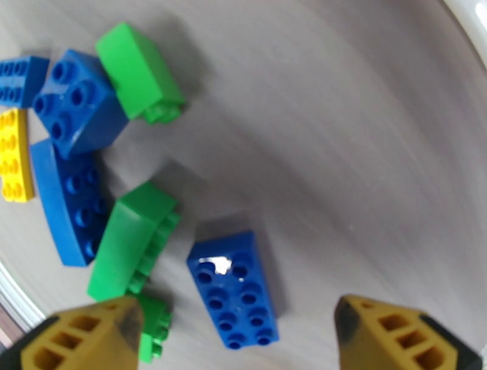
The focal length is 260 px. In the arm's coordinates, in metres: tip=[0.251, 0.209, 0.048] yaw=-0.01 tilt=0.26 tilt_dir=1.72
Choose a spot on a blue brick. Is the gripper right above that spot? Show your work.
Blue brick: at (225, 268)
Going straight down, the gripper lands at: (247, 287)
Gap right in the picture ≈ -0.010 m
Gap up in the picture ≈ 0.010 m
Picture right, in the arm's axes = (cos(yaw), sin(yaw)) = (cos(-0.01), sin(-0.01)) = (1.000, -0.010)
Picture up, in the arm's axes = (-sin(yaw), cos(yaw)) = (0.010, 1.000)
Move = gap right * picture right + gap up * picture up = -0.010 * (1.000, -0.010) + 0.010 * (0.010, 1.000) = (-0.010, 0.010) m
New position = tip + move = (0.251, 0.209) + (-0.010, 0.010) = (0.241, 0.219) m
Length of the move = sqrt((-0.010)^2 + 0.010^2) = 0.014 m
Lined up (within 0.02 m)? 0.014 < 0.02, so yes
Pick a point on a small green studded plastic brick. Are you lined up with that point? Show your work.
Small green studded plastic brick: at (142, 221)
Going straight down, the gripper lands at: (247, 287)
Gap right in the picture ≈ -0.040 m
Gap up in the picture ≈ 0.035 m
Picture right, in the arm's axes = (cos(yaw), sin(yaw)) = (cos(-0.01), sin(-0.01)) = (1.000, -0.010)
Picture up, in the arm's axes = (-sin(yaw), cos(yaw)) = (0.010, 1.000)
Move = gap right * picture right + gap up * picture up = -0.040 * (1.000, -0.010) + 0.035 * (0.010, 1.000) = (-0.040, 0.035) m
New position = tip + move = (0.251, 0.209) + (-0.040, 0.035) = (0.211, 0.244) m
Length of the move = sqrt((-0.040)^2 + 0.035^2) = 0.053 m
Lined up (within 0.02 m)? 0.053 >= 0.02, so no
